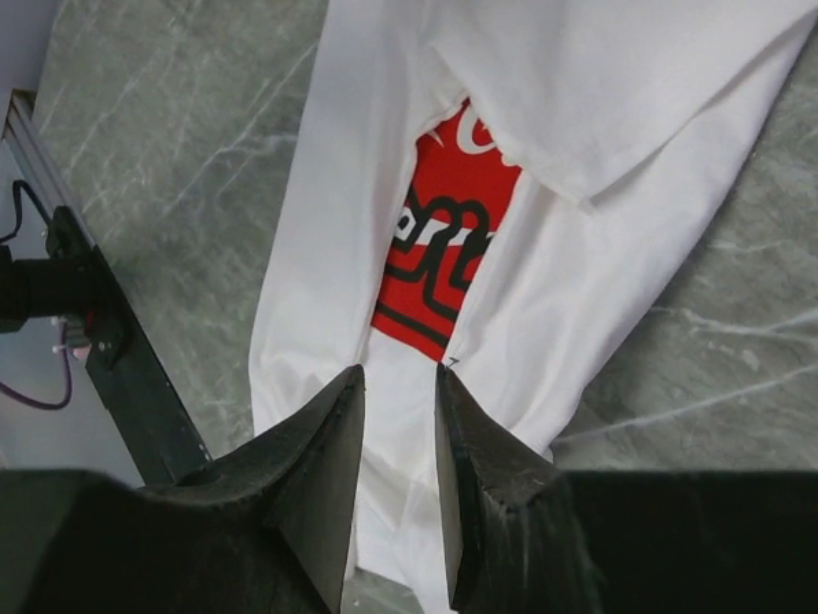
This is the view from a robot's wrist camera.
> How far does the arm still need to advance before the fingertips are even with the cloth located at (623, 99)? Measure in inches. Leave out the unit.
5.9
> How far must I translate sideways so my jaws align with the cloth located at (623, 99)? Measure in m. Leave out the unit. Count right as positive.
0.098
